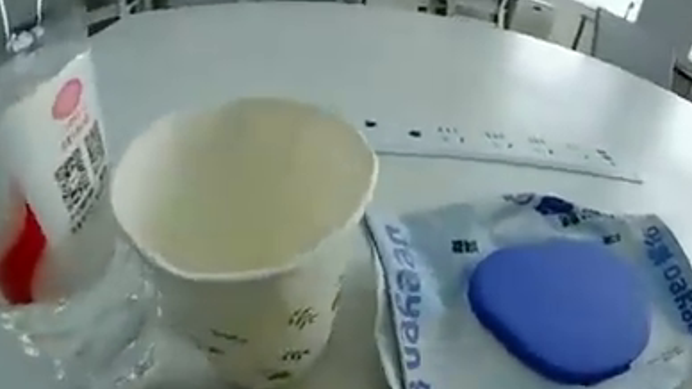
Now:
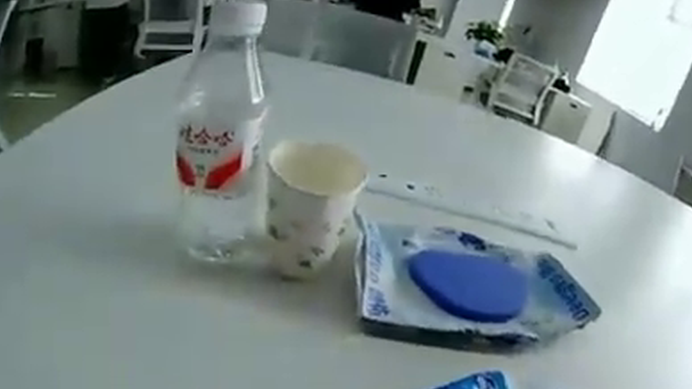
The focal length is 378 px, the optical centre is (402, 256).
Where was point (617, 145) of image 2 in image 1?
[605, 45]
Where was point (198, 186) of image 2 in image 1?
[2, 305]
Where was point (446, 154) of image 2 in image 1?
[444, 76]
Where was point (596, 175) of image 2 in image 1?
[606, 79]
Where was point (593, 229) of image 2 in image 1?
[642, 150]
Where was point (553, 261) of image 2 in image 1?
[650, 221]
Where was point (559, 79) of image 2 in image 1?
out of view
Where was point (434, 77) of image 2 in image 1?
out of view
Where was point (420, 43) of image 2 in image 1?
out of view
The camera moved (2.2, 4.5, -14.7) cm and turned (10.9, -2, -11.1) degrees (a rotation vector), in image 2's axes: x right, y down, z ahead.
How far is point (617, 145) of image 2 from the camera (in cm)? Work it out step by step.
In image 1: (605, 45)
Lens distortion: too large to triangulate
Depth by eye ≈ 122.1 cm
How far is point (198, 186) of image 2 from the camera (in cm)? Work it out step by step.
In image 1: (2, 305)
Lens distortion: too large to triangulate
Depth by eye ≈ 20.1 cm
